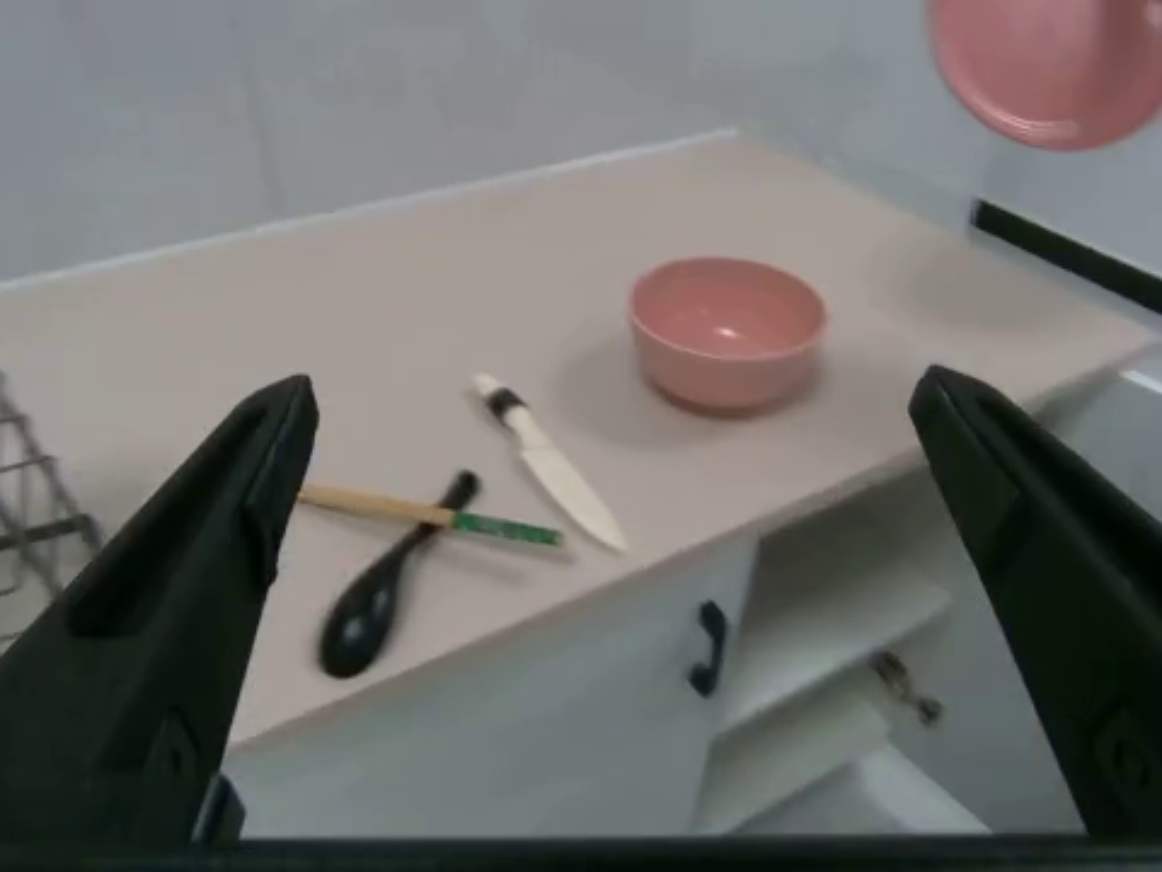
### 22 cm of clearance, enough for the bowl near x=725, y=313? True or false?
True

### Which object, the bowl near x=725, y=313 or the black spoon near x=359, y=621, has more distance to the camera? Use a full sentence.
Comparing how far the bowl near x=725, y=313 and the black spoon near x=359, y=621 are from the camera, the farther is the bowl.

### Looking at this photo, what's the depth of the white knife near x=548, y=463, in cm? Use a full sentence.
Along the camera's viewing axis, the white knife near x=548, y=463 is 54.9 cm out.

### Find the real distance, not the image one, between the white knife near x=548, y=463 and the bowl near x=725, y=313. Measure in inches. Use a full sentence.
The bowl near x=725, y=313 lies at a distance from the white knife near x=548, y=463 of about 8.5 in.

